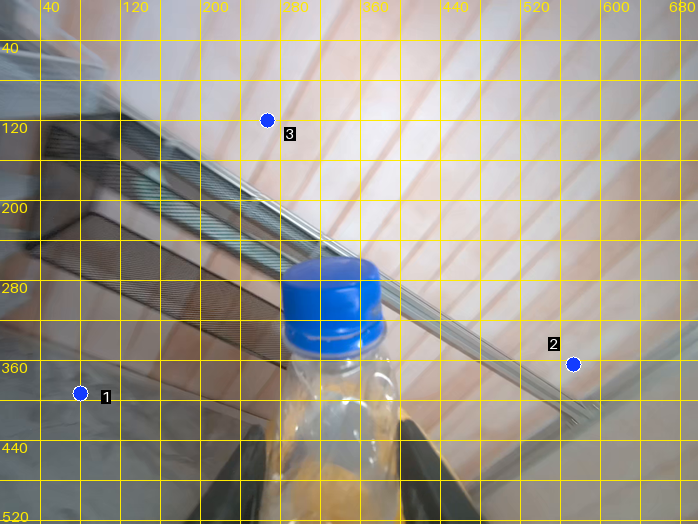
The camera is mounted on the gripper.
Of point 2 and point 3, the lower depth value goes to point 3.
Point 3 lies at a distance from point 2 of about 79.6 centimeters.
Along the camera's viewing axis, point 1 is 42.1 centimeters out.
